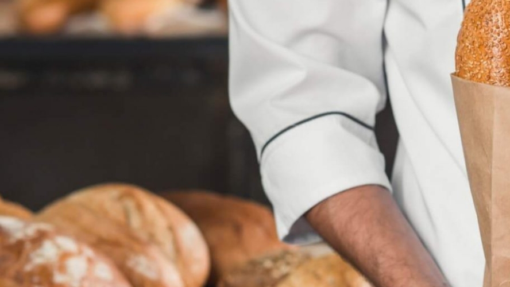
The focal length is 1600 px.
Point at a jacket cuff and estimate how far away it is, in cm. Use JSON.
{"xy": [317, 169], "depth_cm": 146.1}
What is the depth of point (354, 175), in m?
1.457
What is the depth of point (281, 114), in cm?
149.4
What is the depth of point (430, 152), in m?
1.506
